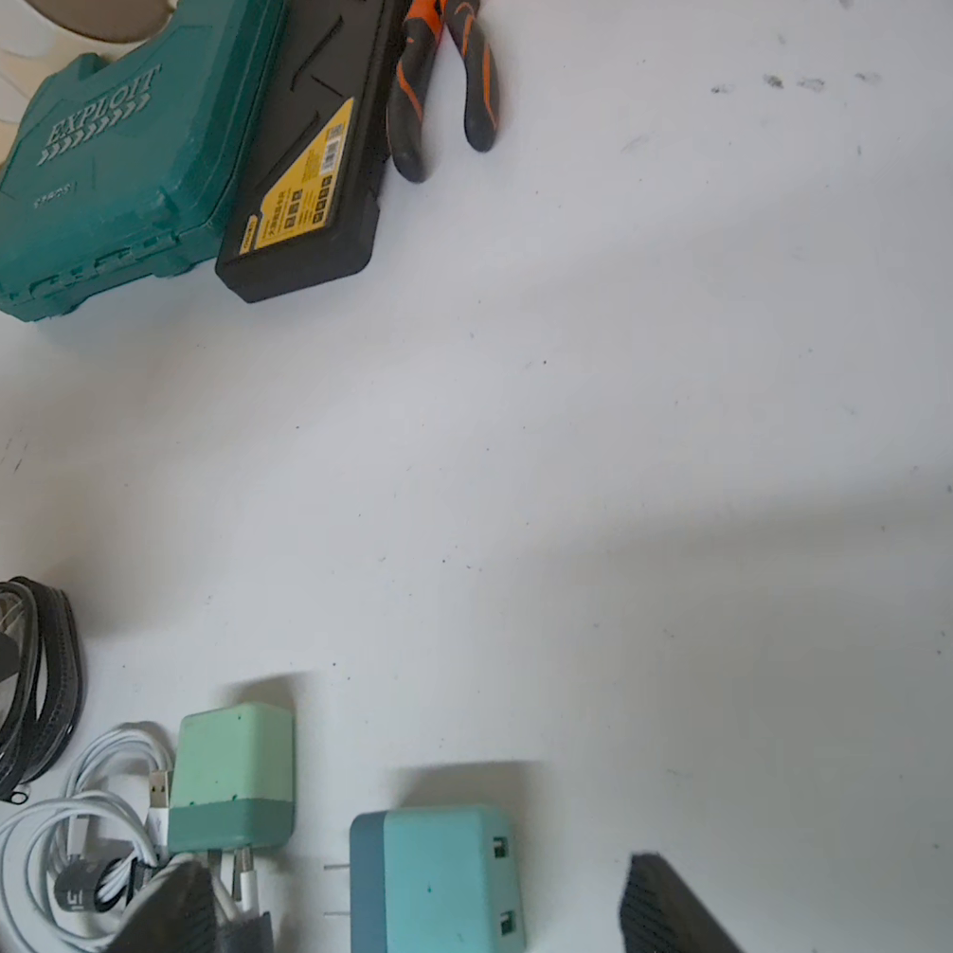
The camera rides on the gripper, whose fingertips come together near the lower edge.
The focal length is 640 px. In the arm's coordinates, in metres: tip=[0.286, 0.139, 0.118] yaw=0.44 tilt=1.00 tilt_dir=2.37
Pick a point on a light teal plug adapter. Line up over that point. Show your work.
Light teal plug adapter: at (436, 892)
Spot straight below the gripper: (597, 881)
Offset right in the picture ~ -0.038 m
Offset up in the picture ~ -0.003 m
Picture right, in the arm's axes = (cos(yaw), sin(yaw)) = (cos(0.44), sin(0.44)) = (0.905, 0.426)
Picture up, in the arm's axes = (-sin(yaw), cos(yaw)) = (-0.426, 0.905)
Move = offset right * picture right + offset up * picture up = -0.038 * (0.905, 0.426) + (-0.003) * (-0.426, 0.905) = (-0.033, -0.019) m
Goal = tip + move = (0.286, 0.139) + (-0.033, -0.019) = (0.253, 0.120) m
Length of the move = sqrt((-0.033)**2 + (-0.019)**2) = 0.038 m
Lined up before moving (within 0.02 m)? 0.038 >= 0.02, so no
